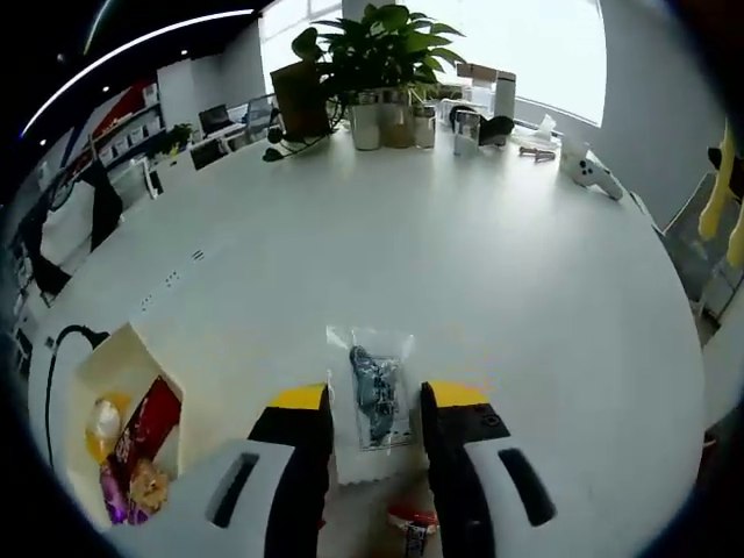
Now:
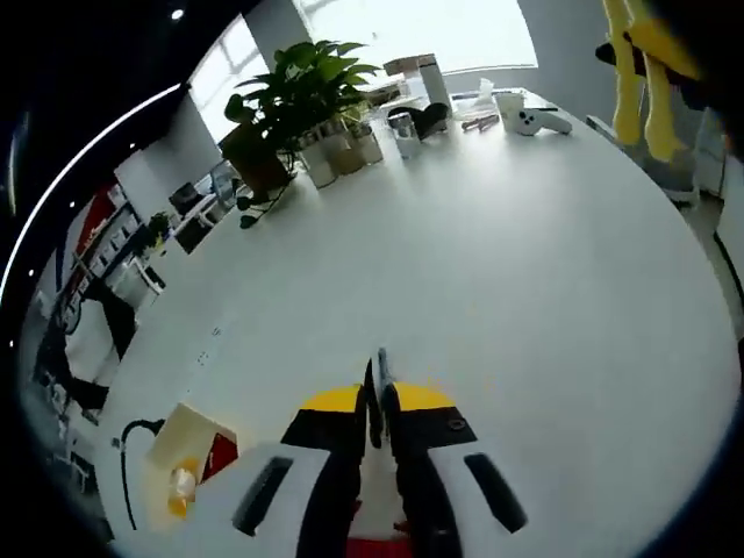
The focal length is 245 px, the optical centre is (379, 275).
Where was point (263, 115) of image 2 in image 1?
[330, 59]
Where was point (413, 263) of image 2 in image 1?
[447, 260]
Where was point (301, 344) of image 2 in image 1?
[291, 304]
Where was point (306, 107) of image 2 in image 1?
[377, 67]
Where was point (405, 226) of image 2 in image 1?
[444, 218]
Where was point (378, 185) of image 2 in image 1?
[420, 170]
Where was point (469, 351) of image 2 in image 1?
[489, 379]
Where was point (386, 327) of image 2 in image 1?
[401, 320]
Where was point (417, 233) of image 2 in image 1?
[457, 231]
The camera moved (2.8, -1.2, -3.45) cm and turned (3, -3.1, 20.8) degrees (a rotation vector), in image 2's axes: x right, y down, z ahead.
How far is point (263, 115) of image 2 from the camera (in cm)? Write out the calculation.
Same point in image 1: (330, 59)
Lens distortion: too large to triangulate
Depth by eye ~ 42.3 cm
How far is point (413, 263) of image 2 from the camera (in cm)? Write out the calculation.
Same point in image 1: (447, 260)
Lens distortion: small
Corrected for the turn = (447, 260) rotated by (-3, 3.1, -20.8) degrees = (453, 247)
Disparity in x = 453 - 413 = 40 px
Pixels from centre = 453 - 379 = 74 px
Depth = (focal length * move right - pixels from centre * move ahead) / disparity = (245 * 2.8 - 74 * (-3.45)) / 40 = (686 - (-255.3)) / 40 = 941.3 / 40 = 23.5 cm
